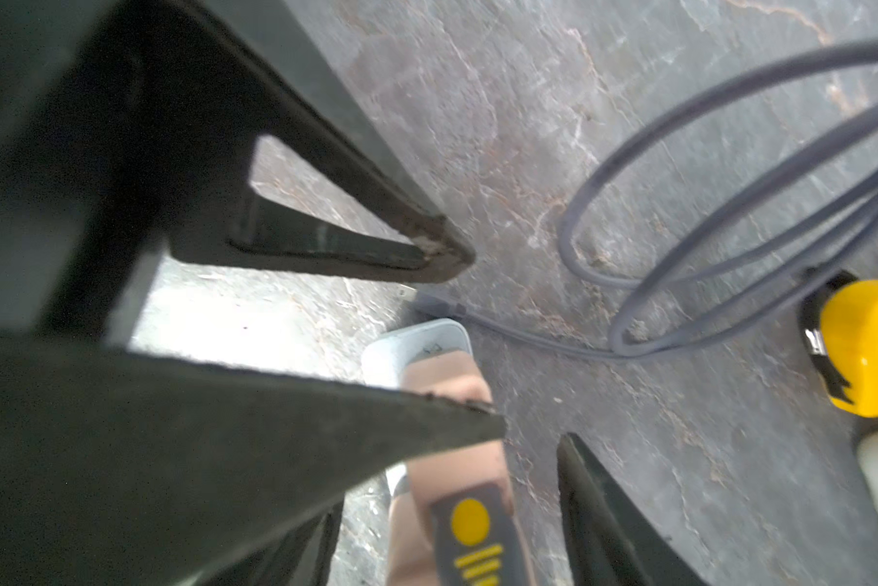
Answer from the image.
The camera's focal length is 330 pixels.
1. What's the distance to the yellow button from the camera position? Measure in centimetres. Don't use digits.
Seven centimetres
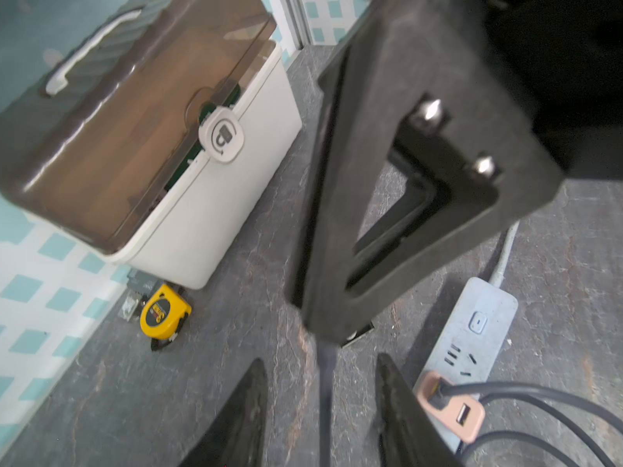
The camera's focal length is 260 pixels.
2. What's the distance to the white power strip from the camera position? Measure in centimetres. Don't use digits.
Twenty-three centimetres
